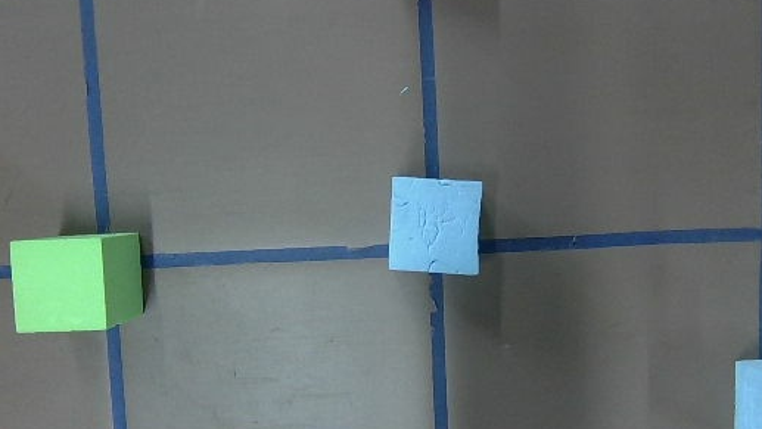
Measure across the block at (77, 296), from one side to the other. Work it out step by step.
True size ≈ 6.3 cm
Edge pixels: (74, 236), (80, 330)
Size in the image = √((80 − 74)² + (330 − 236)²) = 94 px
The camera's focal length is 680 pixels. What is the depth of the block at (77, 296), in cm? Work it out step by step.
Depth = focal length × true size / size in the image = 680 × 6.3 / 94 = 45.6 cm
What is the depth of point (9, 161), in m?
0.497
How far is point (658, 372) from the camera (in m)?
0.503
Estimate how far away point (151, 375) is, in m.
0.509
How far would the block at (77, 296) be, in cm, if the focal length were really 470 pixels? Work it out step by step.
Depth = focal length × true size / size in the image = 470 × 6.3 / 94 = 31.5 cm
